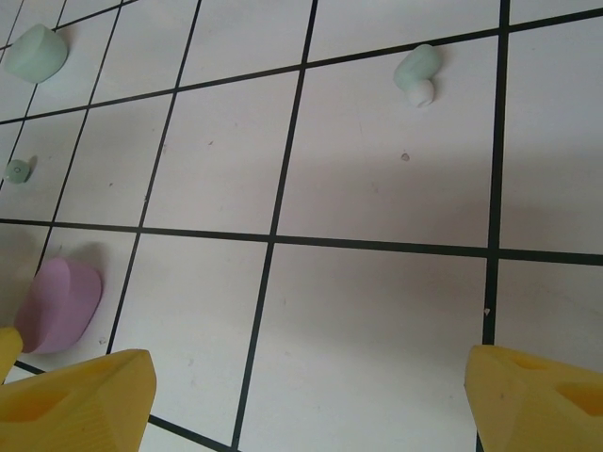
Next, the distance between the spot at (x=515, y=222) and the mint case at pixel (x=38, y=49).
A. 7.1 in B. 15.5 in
B. 15.5 in
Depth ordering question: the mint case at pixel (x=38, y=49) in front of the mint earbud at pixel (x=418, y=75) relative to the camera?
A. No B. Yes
A. No
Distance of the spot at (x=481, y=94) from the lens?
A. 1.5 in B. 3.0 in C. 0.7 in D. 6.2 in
D. 6.2 in
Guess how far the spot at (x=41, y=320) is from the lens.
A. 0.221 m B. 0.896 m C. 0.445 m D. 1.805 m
A. 0.221 m
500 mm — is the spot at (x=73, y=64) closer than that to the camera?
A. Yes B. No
A. Yes
